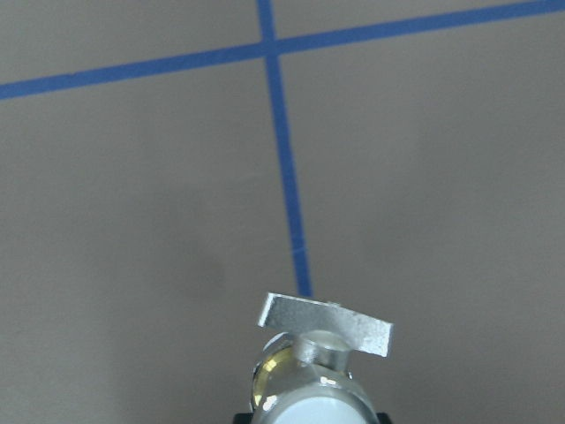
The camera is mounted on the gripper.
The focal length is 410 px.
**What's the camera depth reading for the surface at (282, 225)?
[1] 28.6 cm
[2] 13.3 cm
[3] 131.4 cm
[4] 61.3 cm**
[1] 28.6 cm

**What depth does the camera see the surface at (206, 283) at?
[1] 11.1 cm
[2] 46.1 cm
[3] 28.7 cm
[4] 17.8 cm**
[3] 28.7 cm

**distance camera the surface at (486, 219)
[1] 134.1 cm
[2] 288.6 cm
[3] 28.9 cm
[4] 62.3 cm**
[3] 28.9 cm

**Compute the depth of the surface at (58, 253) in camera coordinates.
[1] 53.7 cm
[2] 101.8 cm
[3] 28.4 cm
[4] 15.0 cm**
[3] 28.4 cm

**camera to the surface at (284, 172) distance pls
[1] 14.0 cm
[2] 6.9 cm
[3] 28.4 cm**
[3] 28.4 cm

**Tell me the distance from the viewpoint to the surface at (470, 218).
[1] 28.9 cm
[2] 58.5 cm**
[1] 28.9 cm

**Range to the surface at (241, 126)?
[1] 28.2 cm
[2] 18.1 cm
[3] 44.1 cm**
[1] 28.2 cm

